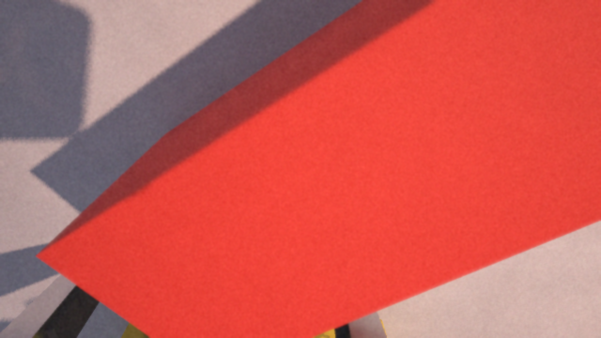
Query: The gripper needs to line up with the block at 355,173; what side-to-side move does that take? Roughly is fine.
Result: I'd say 3 cm to the right.
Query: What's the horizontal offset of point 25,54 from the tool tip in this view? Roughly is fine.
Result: 4 cm to the left.
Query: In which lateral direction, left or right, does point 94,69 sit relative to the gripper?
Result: Left, no doubt.
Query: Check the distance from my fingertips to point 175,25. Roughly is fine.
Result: Around 7 cm to point 175,25.
